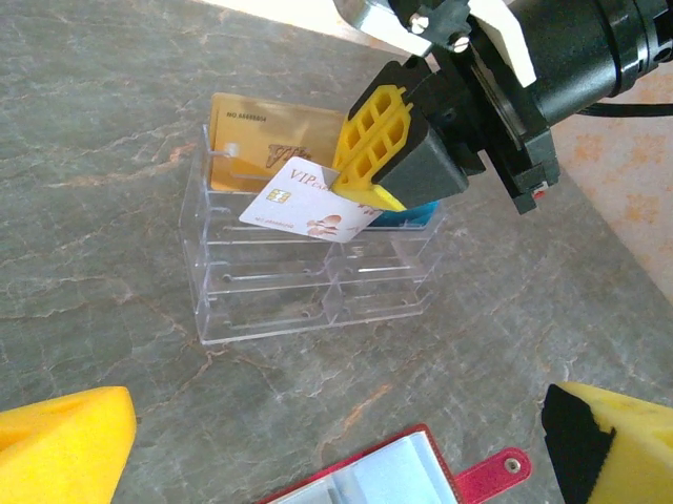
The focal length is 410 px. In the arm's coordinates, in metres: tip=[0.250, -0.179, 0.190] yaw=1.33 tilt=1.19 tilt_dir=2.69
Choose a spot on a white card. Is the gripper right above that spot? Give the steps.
White card: pixel (299, 205)
Spot straight below the gripper: below the picture
Error right in the picture: about 0.013 m
Error up in the picture: about 0.138 m
Picture right, in the arm's axes = (cos(yaw), sin(yaw)) = (cos(1.33), sin(1.33)) = (0.238, 0.971)
Picture up, in the arm's axes = (-sin(yaw), cos(yaw)) = (-0.971, 0.238)
Move = error right * picture right + error up * picture up = 0.013 * (0.238, 0.971) + 0.138 * (-0.971, 0.238) = (-0.131, 0.045) m
Goal = tip + move = (0.250, -0.179) + (-0.131, 0.045) = (0.119, -0.134) m
Distance to move = sqrt((-0.131)^2 + 0.045^2) = 0.139 m
Lined up (within 0.02 m)? 0.139 >= 0.02, so no
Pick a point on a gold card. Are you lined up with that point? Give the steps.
Gold card: pixel (252, 142)
Spot straight below the gripper: below the picture
Error right in the picture: about -0.019 m
Error up in the picture: about 0.186 m
Picture right, in the arm's axes = (cos(yaw), sin(yaw)) = (cos(1.33), sin(1.33)) = (0.238, 0.971)
Picture up, in the arm's axes = (-sin(yaw), cos(yaw)) = (-0.971, 0.238)
Move = error right * picture right + error up * picture up = -0.019 * (0.238, 0.971) + 0.186 * (-0.971, 0.238) = (-0.185, 0.026) m
Goal = tip + move = (0.250, -0.179) + (-0.185, 0.026) = (0.065, -0.153) m
Distance to move = sqrt((-0.185)^2 + 0.026^2) = 0.187 m
Lined up (within 0.02 m)? 0.187 >= 0.02, so no
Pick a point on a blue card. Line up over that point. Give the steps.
Blue card: pixel (411, 222)
Spot straight below the gripper: below the picture
Error right in the picture: about 0.127 m
Error up in the picture: about 0.207 m
Picture right, in the arm's axes = (cos(yaw), sin(yaw)) = (cos(1.33), sin(1.33)) = (0.238, 0.971)
Picture up, in the arm's axes = (-sin(yaw), cos(yaw)) = (-0.971, 0.238)
Move = error right * picture right + error up * picture up = 0.127 * (0.238, 0.971) + 0.207 * (-0.971, 0.238) = (-0.171, 0.173) m
Goal = tip + move = (0.250, -0.179) + (-0.171, 0.173) = (0.079, -0.006) m
Distance to move = sqrt((-0.171)^2 + 0.173^2) = 0.243 m
Lined up before the move (within 0.02 m)? 0.243 >= 0.02, so no
